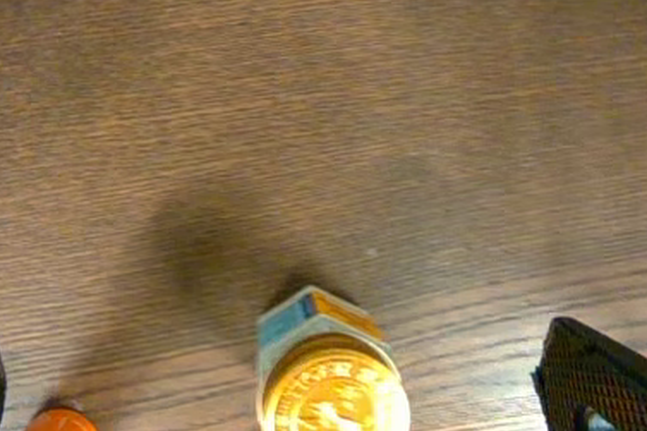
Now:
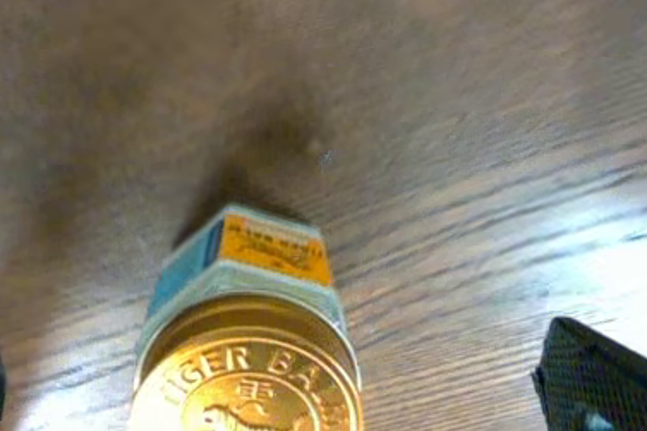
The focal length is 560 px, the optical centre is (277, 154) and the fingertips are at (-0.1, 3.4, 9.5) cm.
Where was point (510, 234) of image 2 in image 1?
[494, 334]
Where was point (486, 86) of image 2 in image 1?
[488, 229]
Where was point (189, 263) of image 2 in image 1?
[290, 316]
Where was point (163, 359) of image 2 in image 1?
[287, 369]
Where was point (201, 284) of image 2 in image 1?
[309, 326]
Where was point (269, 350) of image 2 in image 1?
[355, 366]
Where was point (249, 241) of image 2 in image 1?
[331, 307]
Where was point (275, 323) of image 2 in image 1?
[358, 349]
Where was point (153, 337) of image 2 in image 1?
[278, 357]
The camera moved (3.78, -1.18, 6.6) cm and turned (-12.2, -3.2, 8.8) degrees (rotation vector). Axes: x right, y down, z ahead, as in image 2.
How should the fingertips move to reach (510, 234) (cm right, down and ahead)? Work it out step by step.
Match in image 1: (494, 334)
Lens distortion: small
Corrected for the turn = (494, 334) rotated by (12.2, 3.2, -8.8) degrees = (538, 176)
Shift in y = 176 − 234 = -58 px
Pixels from centre = 176 − 154 = 22 px
Depth = (focal length × move down − pixels from centre × move ahead) ÷ shift = (560 × (-1.18) − 22 × 6.6) ÷ (-58) = (-660.8 − 145.2) ÷ (-58) = -806 ÷ (-58) = 13.9 cm
Right of the camera = (x − centre x) × depth ÷ focal length = (510 − 277) × 13.9 ÷ 560 = 5.8 cm
Down from the camera = (y − centre y) × depth ÷ focal length = (234 − 154) × 13.9 ÷ 560 = 2.0 cm
Offset = (right, down, depth) − fingertips = (5.8, 2.0, 13.9) − (-0.1, 3.4, 9.5) = (5.9, -1.4, 4.4) cm
Would closing now pinch that exact spot? no
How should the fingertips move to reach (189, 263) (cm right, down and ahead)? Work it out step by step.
Match in image 1: (290, 316)
Lens distortion: small
Corrected for the turn = (290, 316) rotated by (12.2, 3.2, -8.8) degrees = (335, 187)
Shift in x = 335 − 189 = 146 px
Pixels from centre = 335 − 277 = 58 px
Depth = (focal length × move right − pixels from centre × move ahead) ÷ shift = (560 × 3.78 − 58 × 6.6) ÷ 146 = (2116.8 − 382.8) ÷ 146 = 1734 ÷ 146 = 11.9 cm
Right of the camera = (x − centre x) × depth ÷ focal length = (189 − 277) × 11.9 ÷ 560 = -1.9 cm
Down from the camera = (y − centre y) × depth ÷ focal length = (263 − 154) × 11.9 ÷ 560 = 2.3 cm
Offset = (right, down, depth) − fingertips = (-1.9, 2.3, 11.9) − (-0.1, 3.4, 9.5) = (-1.8, -1.1, 2.4) cm
Would closing now pinch that exact spot? no
